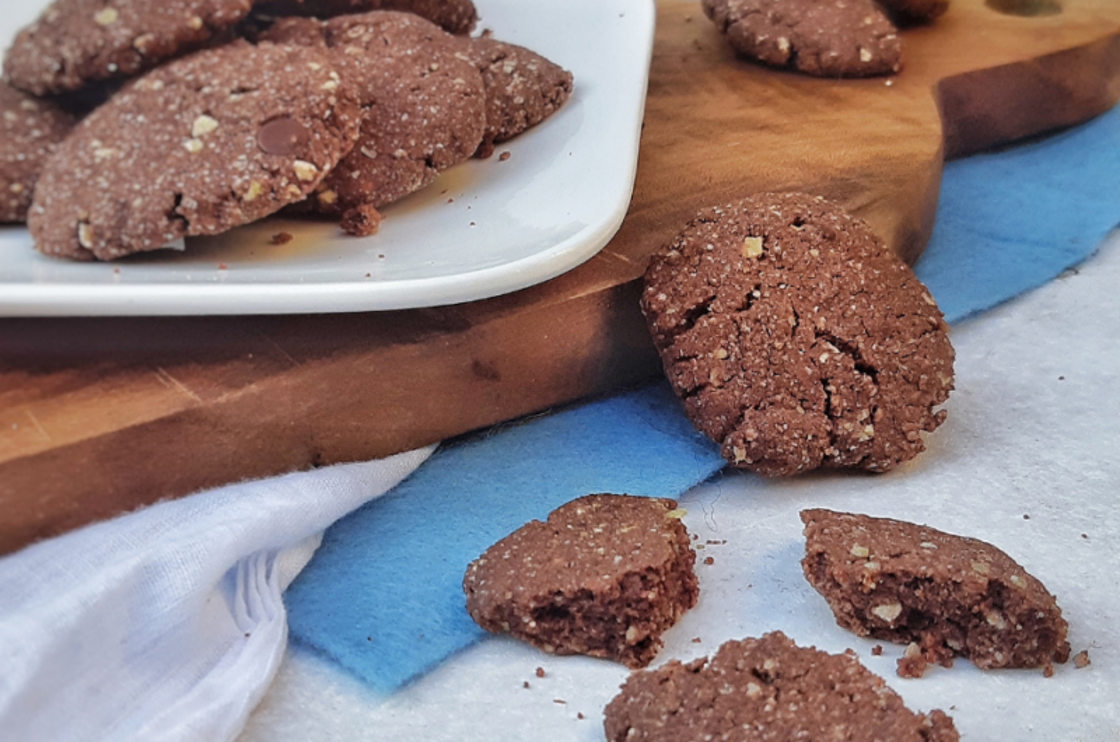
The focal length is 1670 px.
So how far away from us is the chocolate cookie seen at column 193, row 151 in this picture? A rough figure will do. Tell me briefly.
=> Somewhere near 303mm.
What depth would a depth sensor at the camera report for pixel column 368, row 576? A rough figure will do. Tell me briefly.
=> About 314mm.
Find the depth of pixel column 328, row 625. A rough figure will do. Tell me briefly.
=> 303mm from the camera.
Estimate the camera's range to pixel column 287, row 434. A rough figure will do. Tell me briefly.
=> About 324mm from the camera.
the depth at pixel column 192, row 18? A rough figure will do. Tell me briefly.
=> Looks like 304mm.
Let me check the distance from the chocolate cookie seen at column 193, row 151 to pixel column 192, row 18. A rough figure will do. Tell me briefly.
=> Straight line: 24mm.
